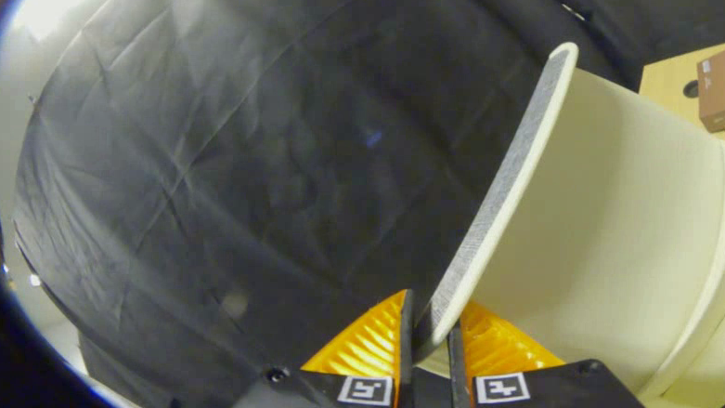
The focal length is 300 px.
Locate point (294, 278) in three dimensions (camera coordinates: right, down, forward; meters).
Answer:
(-0.127, 0.153, 0.531)

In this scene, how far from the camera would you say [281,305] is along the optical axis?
530mm

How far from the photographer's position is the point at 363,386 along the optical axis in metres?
0.073

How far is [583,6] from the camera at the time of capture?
1.572 feet

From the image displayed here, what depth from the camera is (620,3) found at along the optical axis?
1.263 ft

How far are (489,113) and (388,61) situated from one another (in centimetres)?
23.6

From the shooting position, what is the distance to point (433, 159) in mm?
541

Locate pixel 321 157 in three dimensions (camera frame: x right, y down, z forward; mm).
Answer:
(-73, -90, 521)

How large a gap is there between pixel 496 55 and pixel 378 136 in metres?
0.338

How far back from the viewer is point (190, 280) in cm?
50.9

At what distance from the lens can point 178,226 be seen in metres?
0.502

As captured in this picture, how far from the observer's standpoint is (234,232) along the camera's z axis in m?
0.514

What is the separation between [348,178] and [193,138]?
0.308 meters

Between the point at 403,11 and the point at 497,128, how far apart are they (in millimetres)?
348

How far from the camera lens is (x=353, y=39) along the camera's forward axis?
503mm

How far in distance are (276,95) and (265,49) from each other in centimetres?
11.3

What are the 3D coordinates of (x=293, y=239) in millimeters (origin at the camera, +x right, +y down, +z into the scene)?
(-123, 72, 527)

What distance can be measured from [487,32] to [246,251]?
2.327 feet
